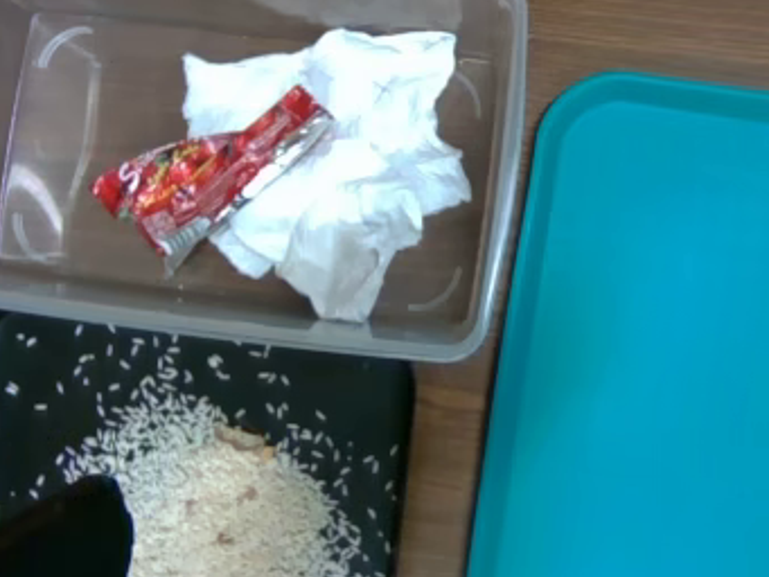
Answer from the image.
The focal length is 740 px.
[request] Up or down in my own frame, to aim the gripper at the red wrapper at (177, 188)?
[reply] down
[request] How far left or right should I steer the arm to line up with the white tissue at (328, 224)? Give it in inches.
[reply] left: 3.4
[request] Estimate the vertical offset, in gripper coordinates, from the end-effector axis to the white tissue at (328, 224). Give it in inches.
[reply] down: 3.6
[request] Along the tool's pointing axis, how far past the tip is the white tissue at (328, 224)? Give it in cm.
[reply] 30.8
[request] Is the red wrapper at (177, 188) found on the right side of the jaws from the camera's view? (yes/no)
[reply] no
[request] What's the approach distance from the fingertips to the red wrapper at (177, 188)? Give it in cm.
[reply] 31.3
